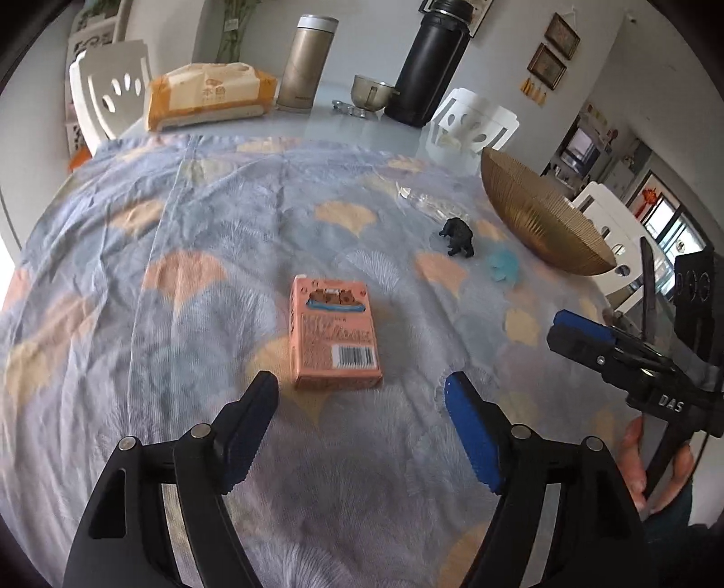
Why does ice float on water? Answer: Ice is less dense than liquid water.
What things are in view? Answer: Small box, dark figurine, gold bowl, bottles, metal cup, tissue pack, chairs, grippers
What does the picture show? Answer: A gripper's two jaws are open over a cloth-covered table with a small pinkish-orange box between them and other household items behind it.
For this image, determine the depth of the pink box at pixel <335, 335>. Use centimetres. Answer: 13.0
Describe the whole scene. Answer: A table covered with a patterned cloth stands in a home, with a small box near the middle and a dark figurine and a gold-coloured bowl further back. Black gripper jaws with blue pads reach in from the bottom, and a hand holds another gripper at the right. White chairs and framed pictures are in the background.
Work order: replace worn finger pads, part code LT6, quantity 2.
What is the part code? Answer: LT6
